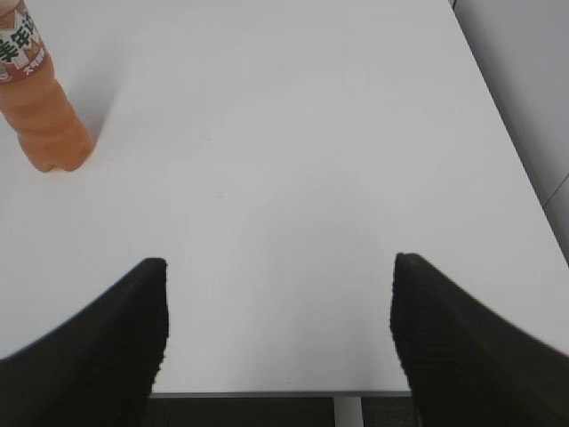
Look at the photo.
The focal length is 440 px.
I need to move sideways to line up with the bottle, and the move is 21.3 centimetres to the left.
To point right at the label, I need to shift 20.3 centimetres to the left and 3.5 centimetres up.
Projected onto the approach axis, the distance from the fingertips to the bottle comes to 29.6 centimetres.
